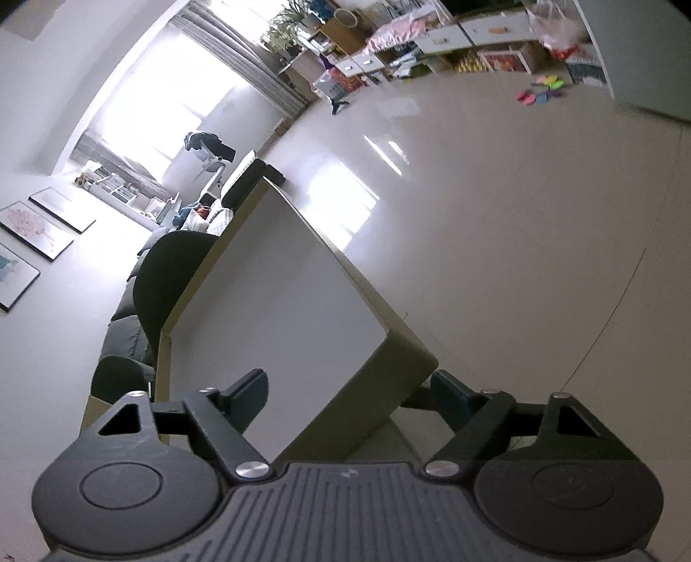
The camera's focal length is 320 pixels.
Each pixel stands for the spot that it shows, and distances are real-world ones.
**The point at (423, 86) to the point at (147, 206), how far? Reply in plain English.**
Measured point to point, the point at (423, 86) and the point at (147, 206) are 3.496m apart.

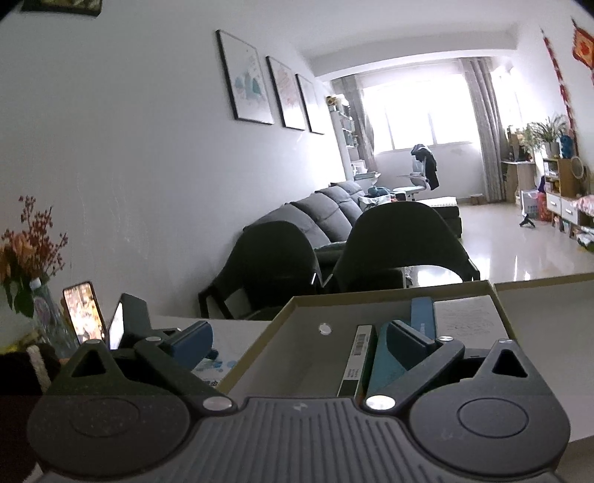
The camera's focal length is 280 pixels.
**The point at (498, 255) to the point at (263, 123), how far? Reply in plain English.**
Measured point to point, the point at (498, 255) and the point at (263, 123) are 2.247m apart.

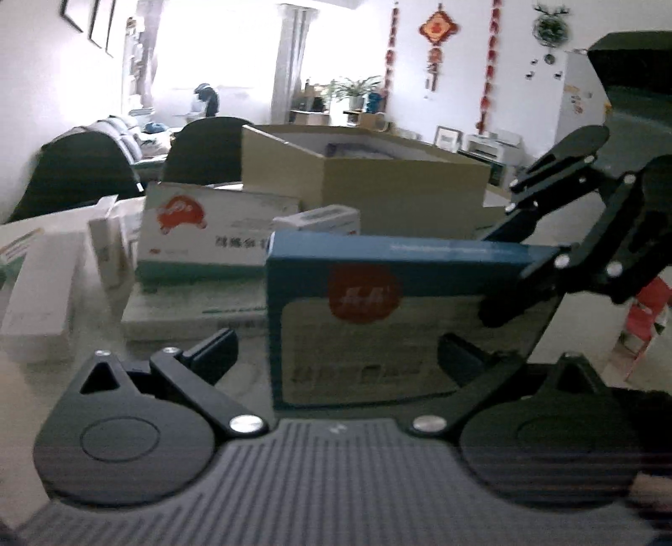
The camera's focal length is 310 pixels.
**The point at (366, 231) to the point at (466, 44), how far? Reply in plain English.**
Measured point to point, the point at (366, 231) and the point at (466, 44) are 2.774m apart.

